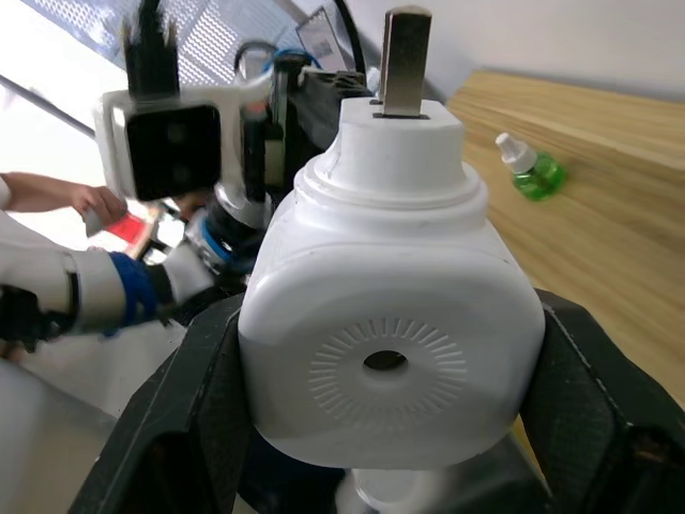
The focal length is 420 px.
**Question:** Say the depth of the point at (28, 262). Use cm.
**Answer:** 29.0 centimetres, roughly.

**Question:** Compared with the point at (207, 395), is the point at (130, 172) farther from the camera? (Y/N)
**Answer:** Y

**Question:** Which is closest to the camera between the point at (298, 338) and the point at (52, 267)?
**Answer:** The point at (298, 338) is in front.

